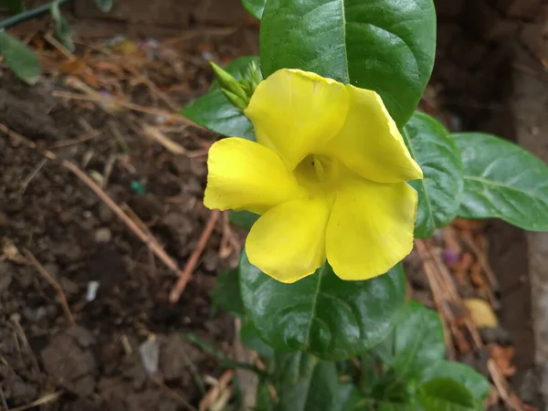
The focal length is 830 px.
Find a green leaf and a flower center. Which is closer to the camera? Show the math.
Green leaf: at (322, 310), depth ≈ 29.2 cm
Flower center: at (317, 173), depth ≈ 25.9 cm
Comparison: 25.9 < 29.2
Closer to the camera: flower center
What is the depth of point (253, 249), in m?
0.243
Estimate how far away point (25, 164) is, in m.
0.427
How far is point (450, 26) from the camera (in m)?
0.640
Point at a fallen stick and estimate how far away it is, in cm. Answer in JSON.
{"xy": [194, 258], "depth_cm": 45.4}
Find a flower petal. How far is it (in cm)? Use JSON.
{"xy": [370, 227], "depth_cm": 24.0}
